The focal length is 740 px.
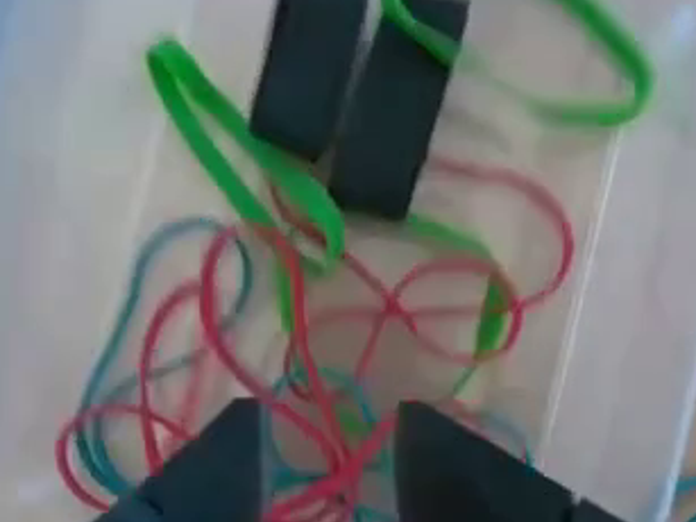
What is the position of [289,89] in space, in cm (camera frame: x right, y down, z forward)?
(-1.4, -4.0, 17.6)

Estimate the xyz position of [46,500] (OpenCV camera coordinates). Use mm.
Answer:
(-81, 64, 184)

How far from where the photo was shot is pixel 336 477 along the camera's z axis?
181mm

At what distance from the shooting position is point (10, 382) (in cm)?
18.8

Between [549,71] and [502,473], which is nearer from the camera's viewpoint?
[502,473]

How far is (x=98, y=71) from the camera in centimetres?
20.0

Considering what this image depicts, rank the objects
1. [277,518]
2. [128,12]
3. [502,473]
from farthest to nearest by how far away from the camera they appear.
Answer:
[128,12] → [277,518] → [502,473]

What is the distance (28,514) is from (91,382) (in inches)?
1.57

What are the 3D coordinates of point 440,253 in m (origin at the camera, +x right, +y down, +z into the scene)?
(0.023, -0.002, 0.192)

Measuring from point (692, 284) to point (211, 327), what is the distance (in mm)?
119

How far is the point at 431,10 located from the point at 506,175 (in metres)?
0.045

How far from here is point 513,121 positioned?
19.7 cm

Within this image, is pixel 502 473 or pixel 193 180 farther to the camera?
pixel 193 180

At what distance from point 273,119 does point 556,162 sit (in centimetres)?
7.3

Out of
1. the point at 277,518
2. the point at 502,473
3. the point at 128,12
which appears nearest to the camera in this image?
the point at 502,473

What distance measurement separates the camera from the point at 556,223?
0.193 metres

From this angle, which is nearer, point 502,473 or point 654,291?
point 502,473

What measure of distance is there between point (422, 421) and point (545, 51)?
13.0 cm

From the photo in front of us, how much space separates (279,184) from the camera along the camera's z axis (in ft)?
0.599

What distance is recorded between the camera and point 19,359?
18.9 centimetres

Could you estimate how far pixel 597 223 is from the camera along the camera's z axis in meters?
0.193

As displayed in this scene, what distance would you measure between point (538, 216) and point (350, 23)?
6.7 cm

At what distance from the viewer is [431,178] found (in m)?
0.195
